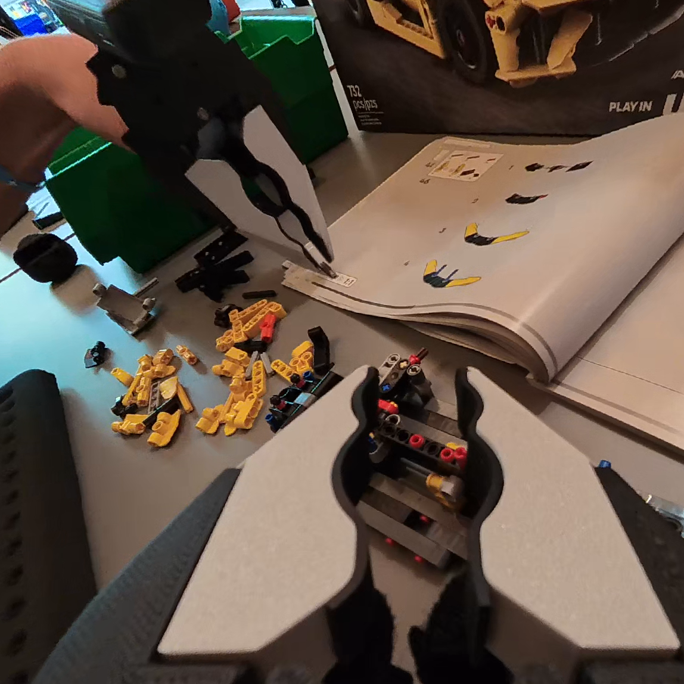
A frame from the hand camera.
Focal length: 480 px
Please report the distance between the lens and the booklet located at 564,221. I need it in millimeters. Number only. -> 252
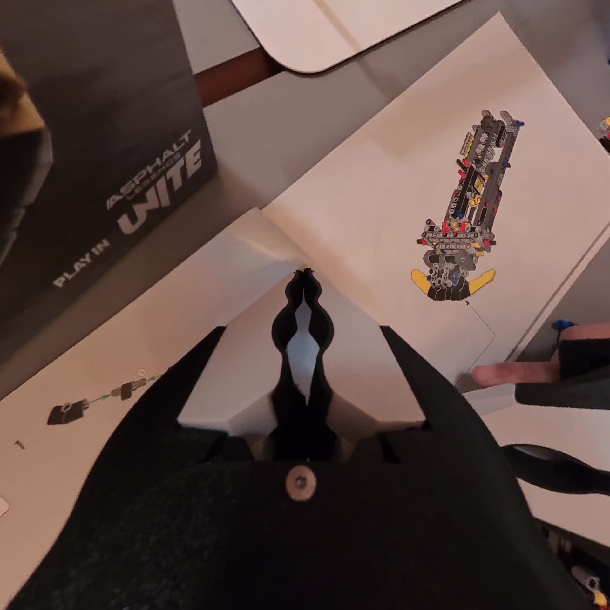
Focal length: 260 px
Please report the distance between the lens and the long chassis located at 468,211. I need it in millimeters. Number only. -> 185
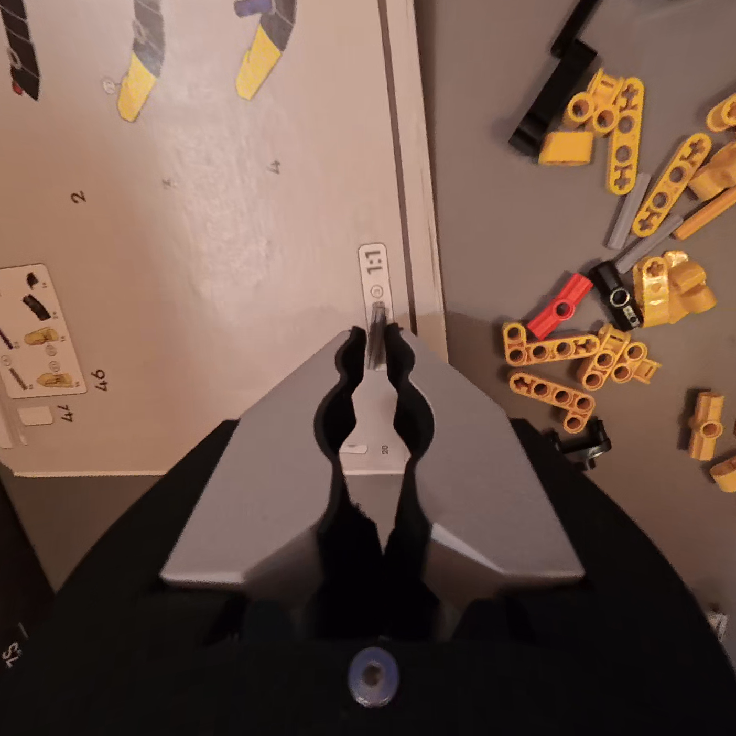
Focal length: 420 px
Please report the distance between the lens and the red connector located at 558,310. I need it in millimeters. Number only. -> 147
